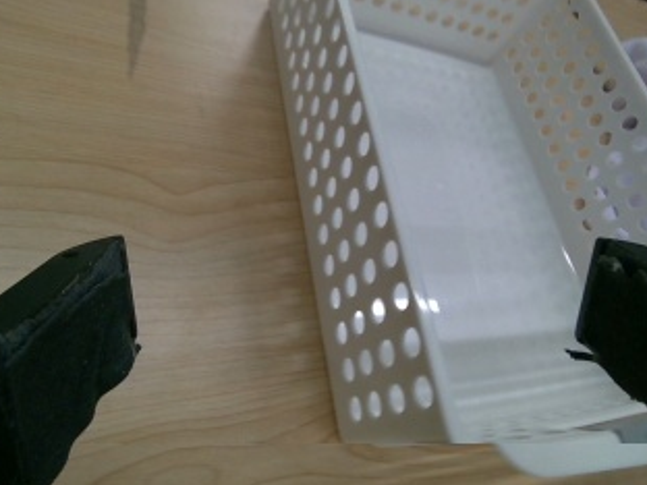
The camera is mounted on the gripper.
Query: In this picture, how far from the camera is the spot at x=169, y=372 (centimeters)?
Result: About 16.5 centimeters
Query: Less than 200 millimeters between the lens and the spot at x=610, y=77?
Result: No
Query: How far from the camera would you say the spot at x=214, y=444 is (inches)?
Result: About 6.3 inches
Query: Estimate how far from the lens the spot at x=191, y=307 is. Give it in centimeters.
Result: About 18.0 centimeters
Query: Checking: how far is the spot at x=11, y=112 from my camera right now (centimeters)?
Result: About 18.3 centimeters
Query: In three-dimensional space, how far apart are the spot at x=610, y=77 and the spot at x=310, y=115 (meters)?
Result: About 0.206 meters
